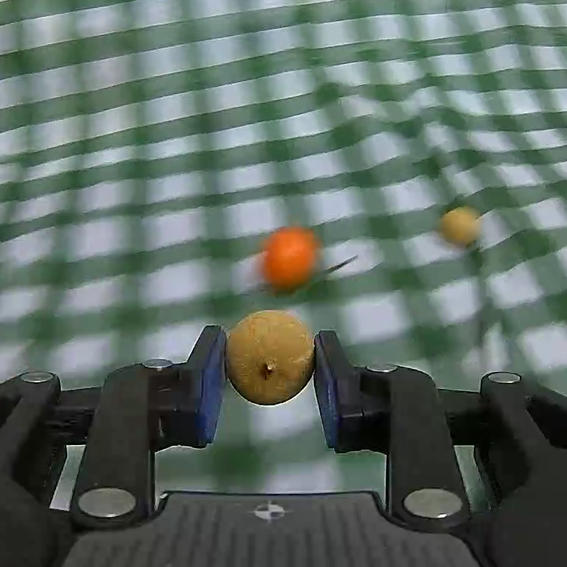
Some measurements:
Tell me the distance from the viewpoint to the orange fruit near (x=291, y=249). [metres] No need to be exact.
0.35 meters
Tell me the distance from the viewpoint to the green-and-white checked cloth. [metres] No need to be exact.
0.54 meters
Tell me the distance from the viewpoint to the small tan fruit near (x=270, y=346). [metres] No need to be exact.
0.13 meters
Tell me the distance from the viewpoint to the small yellow fruit near (x=460, y=222). [metres] No need to be exact.
0.37 meters
Grasp planning: width of the orange fruit near (x=291, y=249)? [metres] No need to be exact.
0.04 meters
